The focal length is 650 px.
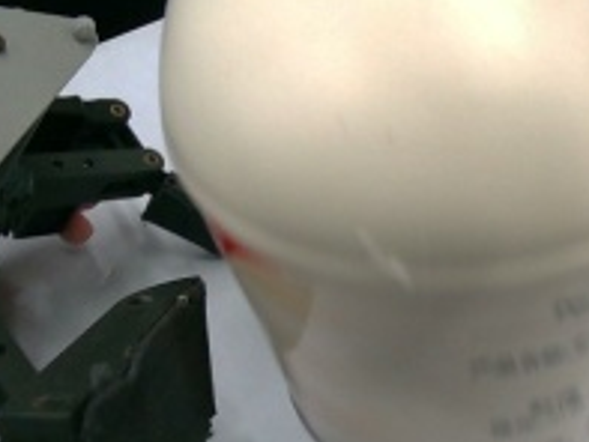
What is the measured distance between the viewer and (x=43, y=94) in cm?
17.3

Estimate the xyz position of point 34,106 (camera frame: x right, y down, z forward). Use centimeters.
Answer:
(-6.1, -2.7, 17.0)

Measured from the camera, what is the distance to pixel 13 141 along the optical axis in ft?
0.532

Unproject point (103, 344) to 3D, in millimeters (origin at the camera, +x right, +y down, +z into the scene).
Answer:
(-22, 14, 79)

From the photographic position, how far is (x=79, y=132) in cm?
24.5

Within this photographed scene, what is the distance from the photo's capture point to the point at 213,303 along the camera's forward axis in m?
0.261

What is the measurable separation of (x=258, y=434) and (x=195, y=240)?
82 millimetres

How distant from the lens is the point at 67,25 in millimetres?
187

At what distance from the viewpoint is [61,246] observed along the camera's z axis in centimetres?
29.9

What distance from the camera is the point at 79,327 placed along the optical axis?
0.877 ft

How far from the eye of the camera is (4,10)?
0.177 meters

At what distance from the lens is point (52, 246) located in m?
0.300

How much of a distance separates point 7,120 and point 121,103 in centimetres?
9.7

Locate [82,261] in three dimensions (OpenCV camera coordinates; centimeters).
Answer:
(-8.7, 1.8, 29.0)
